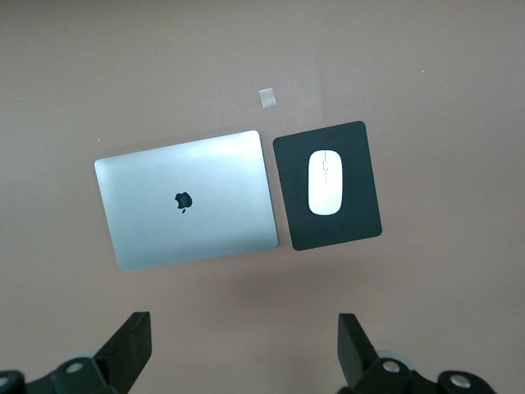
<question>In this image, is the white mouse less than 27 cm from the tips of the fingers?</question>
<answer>No</answer>
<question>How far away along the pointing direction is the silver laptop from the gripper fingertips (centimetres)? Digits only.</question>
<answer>40.6</answer>
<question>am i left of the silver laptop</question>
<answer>No</answer>
